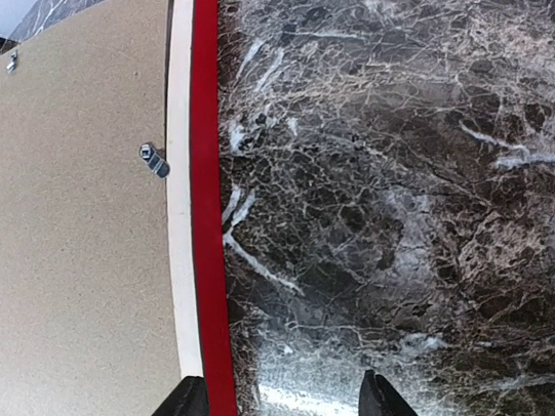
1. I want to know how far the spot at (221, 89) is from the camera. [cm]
17.1 centimetres
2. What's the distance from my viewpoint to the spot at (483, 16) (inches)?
4.1 inches
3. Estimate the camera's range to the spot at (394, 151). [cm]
12.4 centimetres
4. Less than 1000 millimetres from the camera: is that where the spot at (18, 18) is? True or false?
true
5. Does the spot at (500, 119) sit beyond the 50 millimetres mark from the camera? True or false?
true
